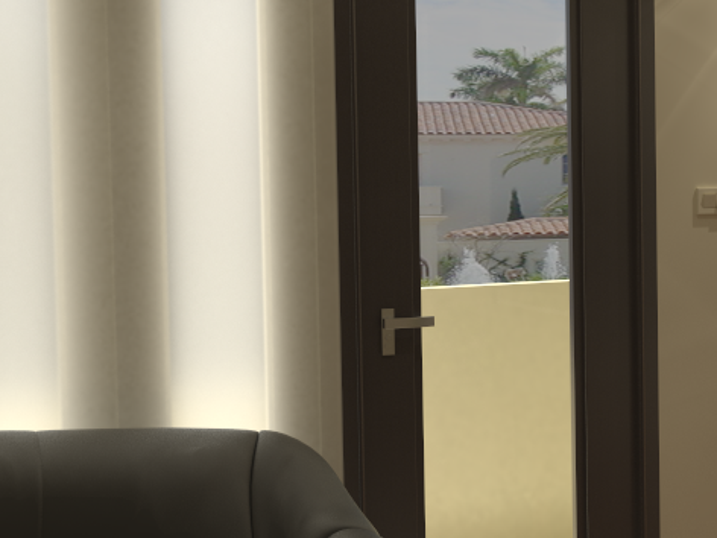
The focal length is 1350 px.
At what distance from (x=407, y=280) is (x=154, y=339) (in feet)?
2.45

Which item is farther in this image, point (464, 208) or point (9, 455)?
point (464, 208)

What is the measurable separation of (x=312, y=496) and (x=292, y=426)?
0.39 metres

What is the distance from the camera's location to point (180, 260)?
3.53 m

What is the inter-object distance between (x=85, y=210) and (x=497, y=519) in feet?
4.95

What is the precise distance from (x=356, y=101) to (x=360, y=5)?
0.88 feet

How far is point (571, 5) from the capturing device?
396 centimetres

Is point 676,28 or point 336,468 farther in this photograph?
point 676,28

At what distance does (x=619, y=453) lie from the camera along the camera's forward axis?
4.06m

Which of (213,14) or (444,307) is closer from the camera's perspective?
(213,14)

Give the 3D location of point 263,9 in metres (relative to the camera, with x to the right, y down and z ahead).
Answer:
(-0.25, -0.69, 3.58)

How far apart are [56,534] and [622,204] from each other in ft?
6.38

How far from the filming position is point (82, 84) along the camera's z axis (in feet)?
11.2

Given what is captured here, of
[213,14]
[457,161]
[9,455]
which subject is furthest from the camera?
[457,161]

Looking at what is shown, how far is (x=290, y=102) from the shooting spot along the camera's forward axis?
361 cm

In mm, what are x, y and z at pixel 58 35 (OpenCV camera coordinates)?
(-762, -592, 3393)

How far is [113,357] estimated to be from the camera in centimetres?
347

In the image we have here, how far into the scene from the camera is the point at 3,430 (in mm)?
3181

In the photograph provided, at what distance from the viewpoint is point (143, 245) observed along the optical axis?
349 centimetres

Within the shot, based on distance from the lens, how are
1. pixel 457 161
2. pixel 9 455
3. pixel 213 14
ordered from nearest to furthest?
pixel 9 455
pixel 213 14
pixel 457 161

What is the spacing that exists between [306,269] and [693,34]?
4.62 ft

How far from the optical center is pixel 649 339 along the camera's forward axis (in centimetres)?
405

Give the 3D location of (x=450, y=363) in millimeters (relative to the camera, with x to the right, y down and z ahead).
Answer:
(264, 273, 3890)
